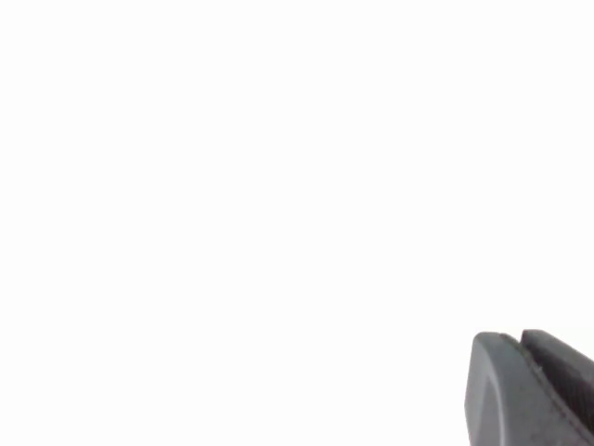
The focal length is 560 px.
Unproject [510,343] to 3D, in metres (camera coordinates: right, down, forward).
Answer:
(0.040, 0.020, 0.104)

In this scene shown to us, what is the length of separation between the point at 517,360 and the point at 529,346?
0.011m

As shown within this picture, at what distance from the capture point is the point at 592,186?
1.713 ft

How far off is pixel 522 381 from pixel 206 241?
46.4 centimetres

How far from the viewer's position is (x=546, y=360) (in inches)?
3.88

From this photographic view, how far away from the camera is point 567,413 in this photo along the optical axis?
8.0 cm

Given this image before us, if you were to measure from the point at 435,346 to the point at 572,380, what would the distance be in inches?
18.94

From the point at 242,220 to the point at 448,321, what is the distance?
0.223 metres

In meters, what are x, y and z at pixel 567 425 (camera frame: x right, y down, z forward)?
(0.037, 0.026, 0.078)

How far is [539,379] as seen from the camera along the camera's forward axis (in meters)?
0.090

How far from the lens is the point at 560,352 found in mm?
99

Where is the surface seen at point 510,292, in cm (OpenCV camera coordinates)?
(20.8, 5.4, 54.4)

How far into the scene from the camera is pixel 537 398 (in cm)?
8.5

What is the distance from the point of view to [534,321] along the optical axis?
1.796ft

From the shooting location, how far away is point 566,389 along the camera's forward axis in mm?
92

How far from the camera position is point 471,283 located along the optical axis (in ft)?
1.784
